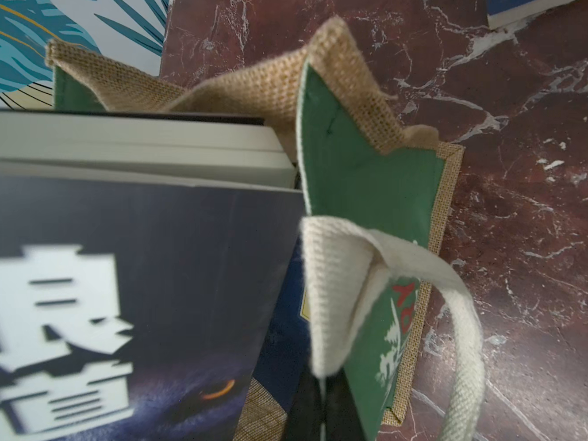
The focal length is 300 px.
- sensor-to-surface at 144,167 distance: 8.4 centimetres
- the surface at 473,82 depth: 24.3 centimetres
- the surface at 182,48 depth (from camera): 51.8 centimetres
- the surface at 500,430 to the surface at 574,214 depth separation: 3.7 centimetres
